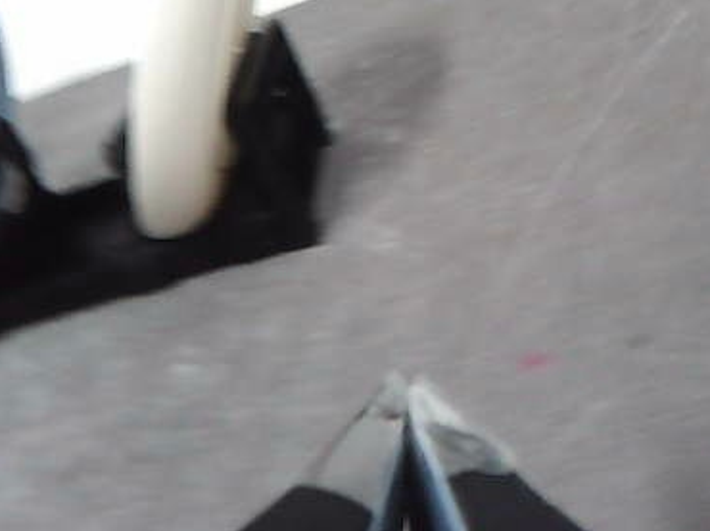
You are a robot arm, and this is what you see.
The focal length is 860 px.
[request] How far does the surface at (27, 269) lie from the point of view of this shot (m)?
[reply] 0.498 metres
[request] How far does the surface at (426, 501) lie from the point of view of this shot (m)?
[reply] 0.103 metres
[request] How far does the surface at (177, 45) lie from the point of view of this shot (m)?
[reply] 0.339 metres
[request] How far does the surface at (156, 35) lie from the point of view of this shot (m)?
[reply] 0.335 metres
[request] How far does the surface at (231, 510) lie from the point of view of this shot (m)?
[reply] 0.306 metres
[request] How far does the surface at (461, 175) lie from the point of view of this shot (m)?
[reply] 0.424 metres
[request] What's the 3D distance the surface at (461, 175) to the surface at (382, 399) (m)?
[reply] 0.312 metres
